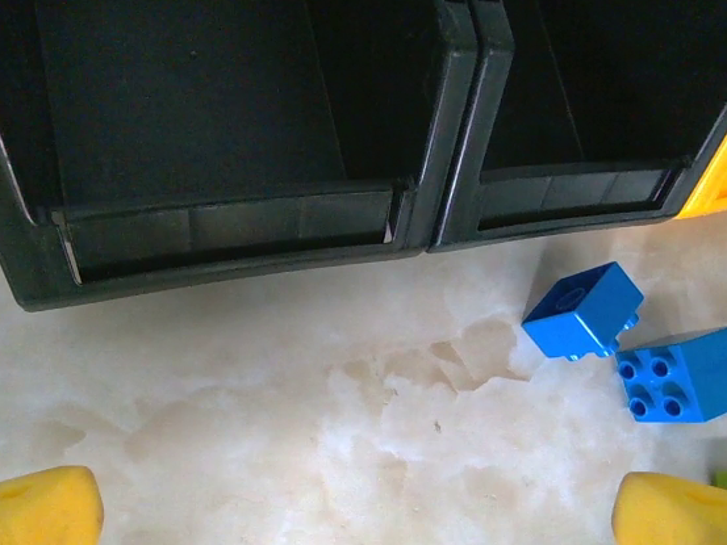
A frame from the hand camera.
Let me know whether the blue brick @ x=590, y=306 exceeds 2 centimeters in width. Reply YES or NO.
YES
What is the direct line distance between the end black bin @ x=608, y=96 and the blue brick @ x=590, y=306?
10.1 centimeters
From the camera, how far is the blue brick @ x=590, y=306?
18.9 centimeters
